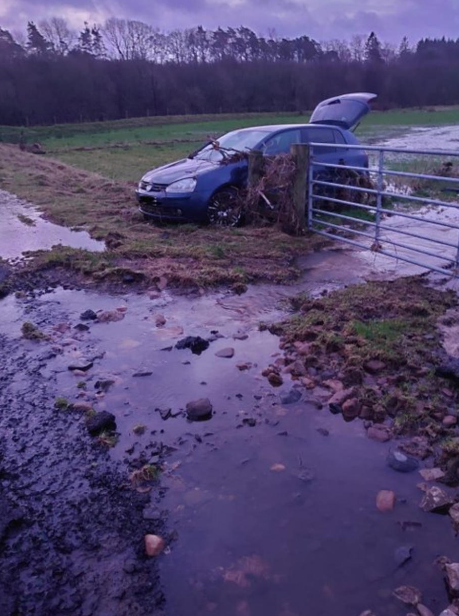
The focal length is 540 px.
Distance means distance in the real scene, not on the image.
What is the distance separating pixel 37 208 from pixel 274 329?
9.14 meters

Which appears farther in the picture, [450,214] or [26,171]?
[26,171]

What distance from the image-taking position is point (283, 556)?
2771 mm

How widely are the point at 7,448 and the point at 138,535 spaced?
1281mm

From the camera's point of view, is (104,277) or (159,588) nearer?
(159,588)

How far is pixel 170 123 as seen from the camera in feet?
195

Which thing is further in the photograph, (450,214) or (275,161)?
(450,214)

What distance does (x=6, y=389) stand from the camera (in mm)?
4436

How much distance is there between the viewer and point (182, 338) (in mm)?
5301

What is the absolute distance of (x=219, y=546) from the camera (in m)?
2.85

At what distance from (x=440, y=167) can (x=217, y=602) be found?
16.0 m

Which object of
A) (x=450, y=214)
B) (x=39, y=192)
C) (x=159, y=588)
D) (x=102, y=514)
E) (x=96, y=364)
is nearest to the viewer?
(x=159, y=588)

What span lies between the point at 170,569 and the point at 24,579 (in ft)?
2.35

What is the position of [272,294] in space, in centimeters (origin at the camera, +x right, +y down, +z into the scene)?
(51, -16, 650)

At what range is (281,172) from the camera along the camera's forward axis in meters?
8.96

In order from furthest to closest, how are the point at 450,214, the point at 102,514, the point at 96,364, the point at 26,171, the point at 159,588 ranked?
the point at 26,171 > the point at 450,214 > the point at 96,364 > the point at 102,514 > the point at 159,588

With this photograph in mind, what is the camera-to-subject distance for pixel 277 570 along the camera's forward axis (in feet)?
8.84

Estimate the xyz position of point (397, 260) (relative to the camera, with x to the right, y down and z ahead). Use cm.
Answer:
(237, -67, 769)

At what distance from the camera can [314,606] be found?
251 centimetres

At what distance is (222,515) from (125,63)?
84517 millimetres

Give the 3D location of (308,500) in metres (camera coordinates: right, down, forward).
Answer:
(0.46, 1.12, 3.16)

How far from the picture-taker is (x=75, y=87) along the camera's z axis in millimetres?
68160

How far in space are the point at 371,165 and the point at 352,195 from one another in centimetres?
939
